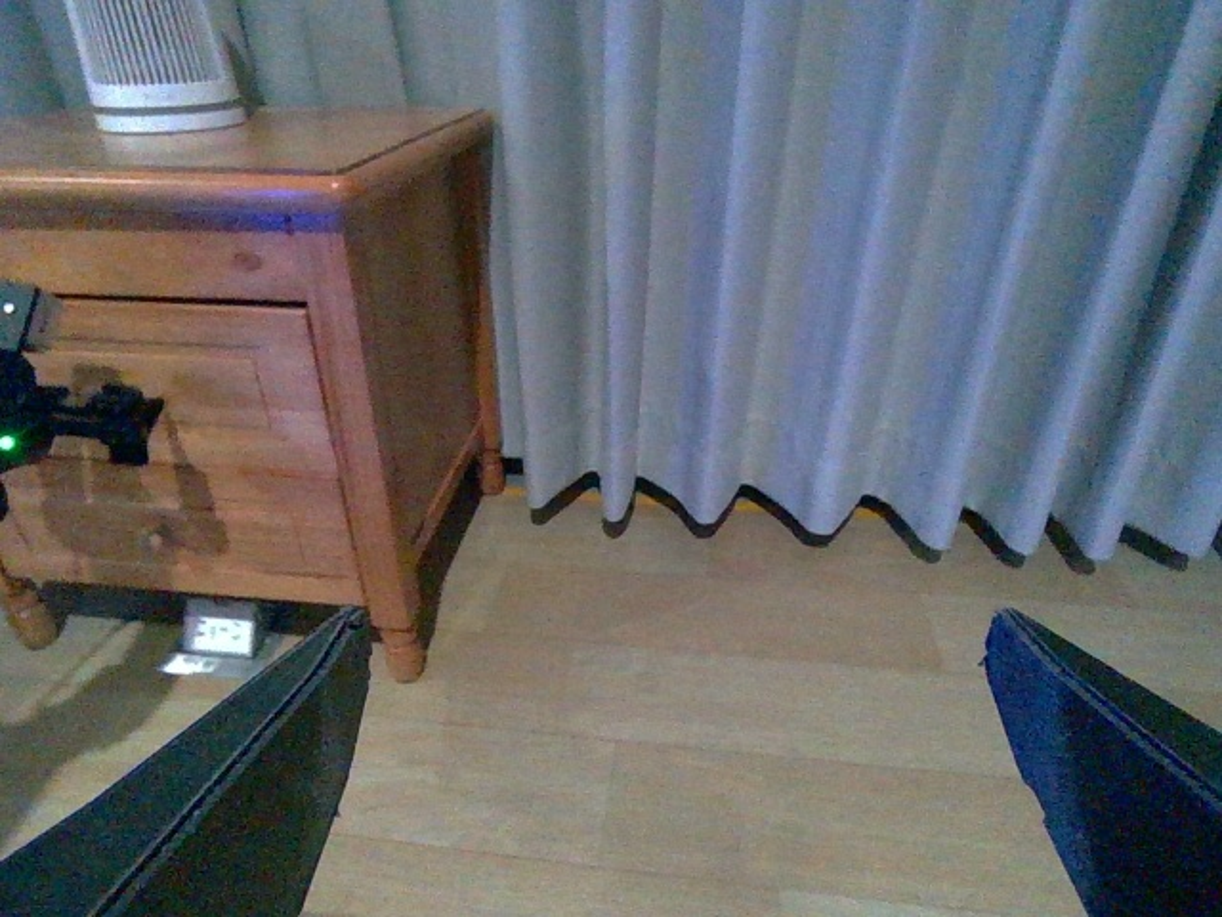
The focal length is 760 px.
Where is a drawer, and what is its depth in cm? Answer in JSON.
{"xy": [73, 262], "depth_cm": 58.3}
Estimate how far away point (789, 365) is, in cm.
93.8
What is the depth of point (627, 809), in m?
0.670
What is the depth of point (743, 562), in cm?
95.6
